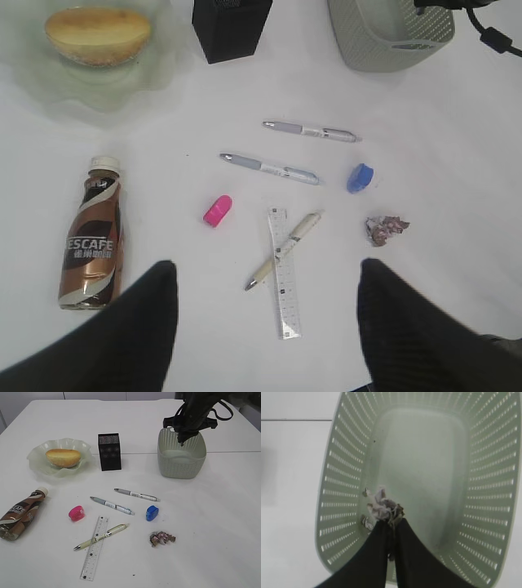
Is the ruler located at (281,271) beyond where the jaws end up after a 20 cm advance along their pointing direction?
yes

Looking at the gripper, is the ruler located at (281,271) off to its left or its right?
Right for the ruler located at (281,271).

